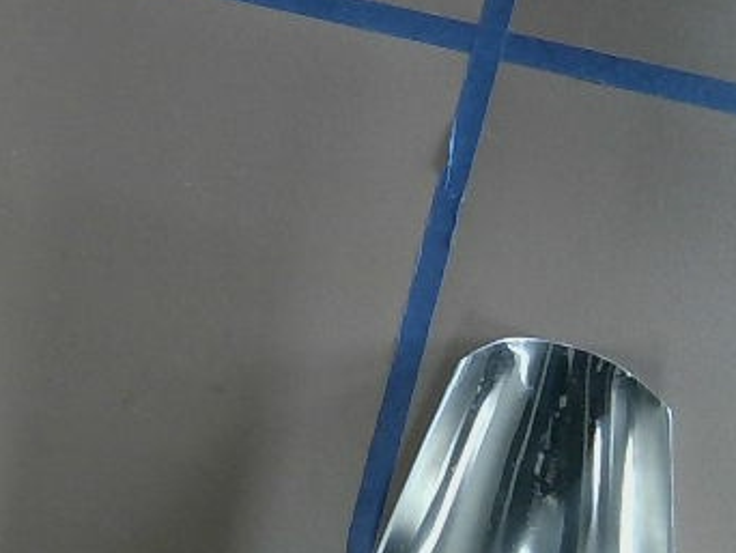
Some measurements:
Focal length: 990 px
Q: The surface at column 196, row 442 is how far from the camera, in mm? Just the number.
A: 346
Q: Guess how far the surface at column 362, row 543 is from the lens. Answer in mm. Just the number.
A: 345
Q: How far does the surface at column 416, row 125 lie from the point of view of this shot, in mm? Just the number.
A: 348
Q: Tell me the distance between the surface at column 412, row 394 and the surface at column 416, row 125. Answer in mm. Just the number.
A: 93
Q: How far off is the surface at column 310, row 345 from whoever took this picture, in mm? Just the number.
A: 346
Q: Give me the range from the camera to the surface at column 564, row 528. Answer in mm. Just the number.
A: 327
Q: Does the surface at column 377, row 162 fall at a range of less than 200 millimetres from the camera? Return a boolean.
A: False
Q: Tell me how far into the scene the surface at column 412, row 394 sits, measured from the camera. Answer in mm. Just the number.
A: 345
